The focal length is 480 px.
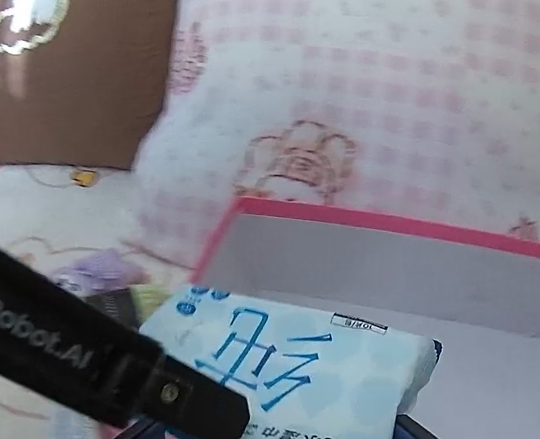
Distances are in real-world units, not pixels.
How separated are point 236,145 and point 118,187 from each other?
0.680 ft

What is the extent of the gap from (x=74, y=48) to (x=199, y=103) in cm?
18.9

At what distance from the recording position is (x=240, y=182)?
44.0 cm

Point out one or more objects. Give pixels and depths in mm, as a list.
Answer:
- box [408,250]: 362 mm
- brown pillow [32,43]: 521 mm
- pink checked pillow [408,82]: 398 mm

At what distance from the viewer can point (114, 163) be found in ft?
1.961

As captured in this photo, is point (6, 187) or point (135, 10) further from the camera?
point (6, 187)

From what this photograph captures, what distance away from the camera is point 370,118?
412mm

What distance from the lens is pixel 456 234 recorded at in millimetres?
336

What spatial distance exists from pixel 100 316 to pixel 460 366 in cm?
34.8

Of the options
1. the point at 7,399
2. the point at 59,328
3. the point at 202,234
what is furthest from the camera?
the point at 202,234

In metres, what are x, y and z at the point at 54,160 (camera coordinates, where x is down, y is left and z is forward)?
(-0.092, 0.295, 0.615)

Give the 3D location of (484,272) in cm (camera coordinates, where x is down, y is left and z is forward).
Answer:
(3.6, -16.9, 35.0)

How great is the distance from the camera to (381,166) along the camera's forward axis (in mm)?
411

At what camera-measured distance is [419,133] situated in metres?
0.400

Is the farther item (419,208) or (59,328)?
(419,208)

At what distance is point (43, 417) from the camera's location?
347 mm

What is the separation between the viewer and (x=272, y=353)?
0.492ft

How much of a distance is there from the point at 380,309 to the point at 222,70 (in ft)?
0.886
